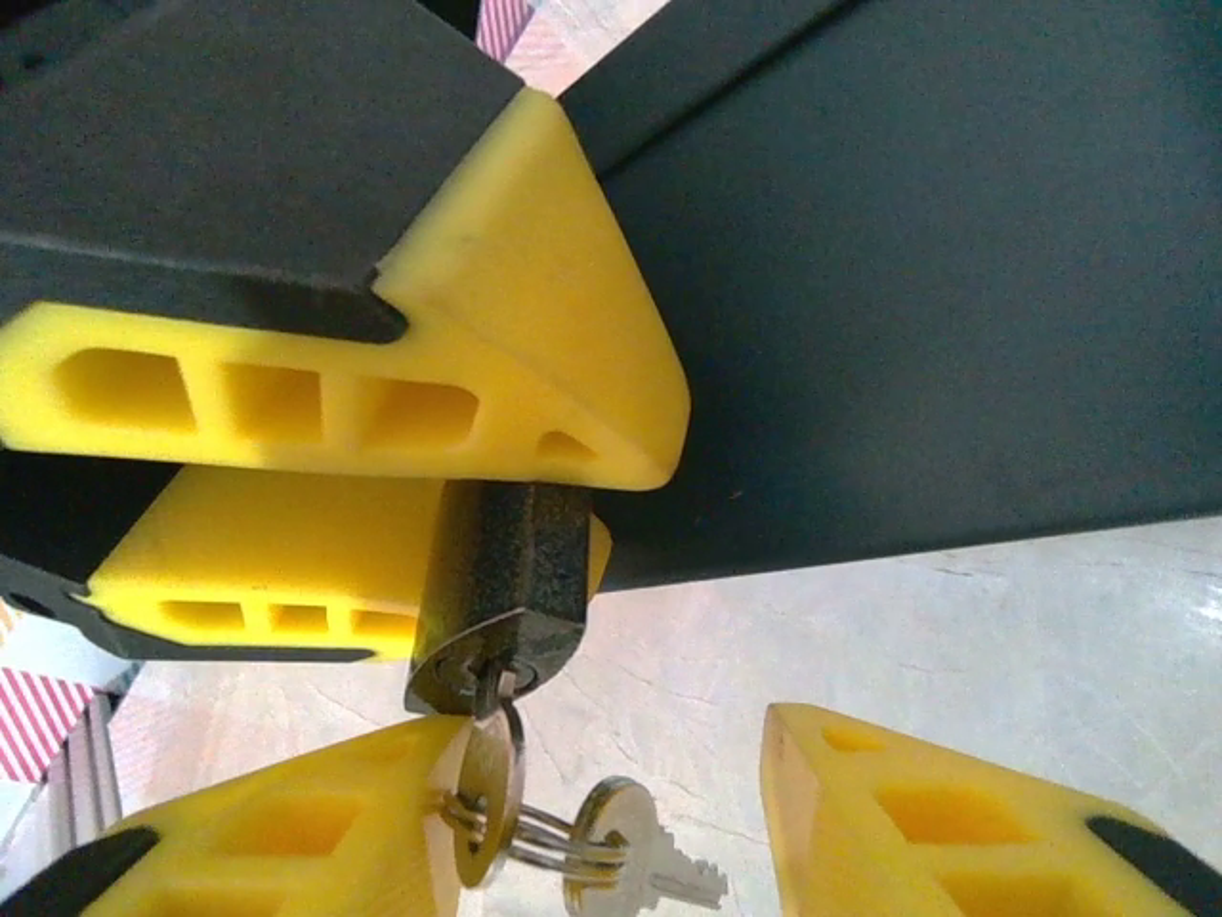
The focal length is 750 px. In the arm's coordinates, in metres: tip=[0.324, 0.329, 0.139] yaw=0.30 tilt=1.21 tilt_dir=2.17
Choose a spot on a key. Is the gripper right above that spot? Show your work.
Key: pixel (485, 772)
Spot straight below the gripper: (614, 744)
Offset right in the picture ≈ -0.008 m
Offset up in the picture ≈ -0.005 m
Picture right, in the arm's axes = (cos(yaw), sin(yaw)) = (cos(0.30), sin(0.30)) = (0.955, 0.296)
Picture up, in the arm's axes = (-sin(yaw), cos(yaw)) = (-0.296, 0.955)
Move = offset right × picture right + offset up × picture up = -0.008 × (0.955, 0.296) + (-0.005) × (-0.296, 0.955) = (-0.006, -0.007) m
Goal = tip + move = (0.324, 0.329) + (-0.006, -0.007) = (0.318, 0.322) m
Distance to move = √((-0.006)² + (-0.007)²) = 0.009 m
Lined up (within 0.02 m)? 0.009 < 0.02, so yes
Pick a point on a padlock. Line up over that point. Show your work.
Padlock: pixel (501, 583)
Spot straight below the gripper: (614, 744)
Offset right in the picture ≈ 0.008 m, ignoring height (the point only appears left of the landing spot because of the viewpoint)
Offset up in the picture ≈ 0.008 m
Picture right, in the arm's axes = (cos(yaw), sin(yaw)) = (cos(0.30), sin(0.30)) = (0.955, 0.296)
Picture up, in the arm's axes = (-sin(yaw), cos(yaw)) = (-0.296, 0.955)
Move = offset right × picture right + offset up × picture up = 0.008 × (0.955, 0.296) + 0.008 × (-0.296, 0.955) = (0.005, 0.010) m
Goal = tip + move = (0.324, 0.329) + (0.005, 0.010) = (0.329, 0.339) m
Distance to move = √(0.005² + 0.010²) = 0.011 m
Lined up to begin with (within 0.02 m)? 0.011 < 0.02, so yes
